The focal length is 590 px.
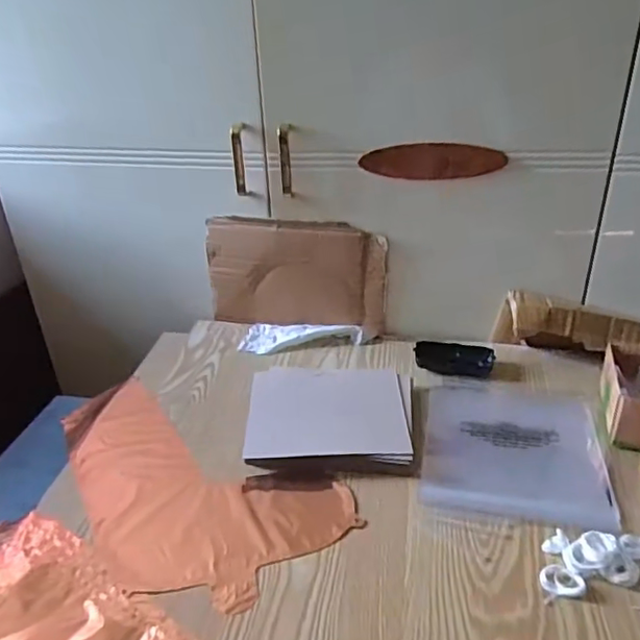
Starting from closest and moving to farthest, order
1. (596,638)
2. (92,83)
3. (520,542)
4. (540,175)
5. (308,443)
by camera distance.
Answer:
1. (596,638)
2. (520,542)
3. (308,443)
4. (540,175)
5. (92,83)

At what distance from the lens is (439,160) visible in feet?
2.66

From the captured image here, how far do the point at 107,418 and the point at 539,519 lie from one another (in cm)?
55.1

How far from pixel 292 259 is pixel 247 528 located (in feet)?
1.39

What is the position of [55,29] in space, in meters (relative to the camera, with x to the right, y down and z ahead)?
(-0.433, -0.475, 0.959)

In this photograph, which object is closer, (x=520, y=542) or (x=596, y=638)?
(x=596, y=638)

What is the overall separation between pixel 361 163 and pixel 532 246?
27.2 centimetres

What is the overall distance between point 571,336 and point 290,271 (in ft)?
1.39

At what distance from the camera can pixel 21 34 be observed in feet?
3.09

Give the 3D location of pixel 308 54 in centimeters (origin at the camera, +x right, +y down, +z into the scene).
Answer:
(-1.6, -34.3, 75.8)

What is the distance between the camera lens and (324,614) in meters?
0.52

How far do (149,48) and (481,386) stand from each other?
790 mm

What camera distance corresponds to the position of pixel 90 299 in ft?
3.62

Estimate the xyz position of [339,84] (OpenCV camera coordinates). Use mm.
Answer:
(26, -311, 775)

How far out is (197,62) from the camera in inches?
40.39

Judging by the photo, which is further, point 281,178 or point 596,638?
point 281,178

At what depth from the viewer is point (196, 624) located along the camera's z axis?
1.685ft

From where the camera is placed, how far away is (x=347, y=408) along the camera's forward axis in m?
0.75

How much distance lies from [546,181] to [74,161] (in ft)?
2.53

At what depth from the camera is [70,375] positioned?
1113mm

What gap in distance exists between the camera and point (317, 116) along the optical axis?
795mm

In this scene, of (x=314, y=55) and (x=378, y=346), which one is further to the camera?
(x=378, y=346)

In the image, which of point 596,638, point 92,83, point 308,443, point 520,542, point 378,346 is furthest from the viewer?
point 92,83
